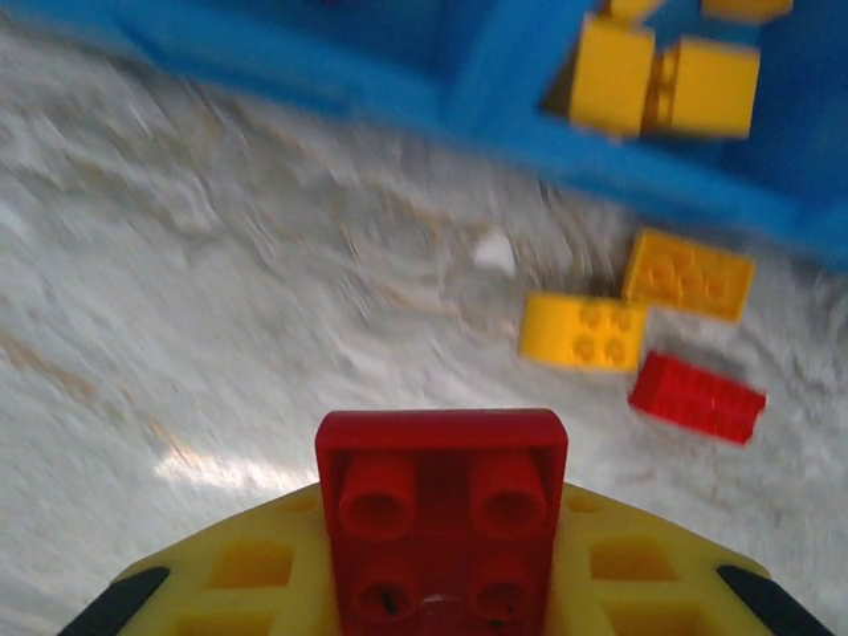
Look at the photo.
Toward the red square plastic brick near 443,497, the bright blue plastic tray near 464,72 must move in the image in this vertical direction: down.
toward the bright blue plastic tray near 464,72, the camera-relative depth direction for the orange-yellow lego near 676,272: closer
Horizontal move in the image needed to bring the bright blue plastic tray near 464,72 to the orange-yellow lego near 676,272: right.
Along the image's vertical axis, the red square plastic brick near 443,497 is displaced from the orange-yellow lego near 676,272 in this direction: down.
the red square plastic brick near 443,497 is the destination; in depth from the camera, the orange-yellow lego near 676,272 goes closer
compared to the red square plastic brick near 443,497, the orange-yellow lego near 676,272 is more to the right in this shot.
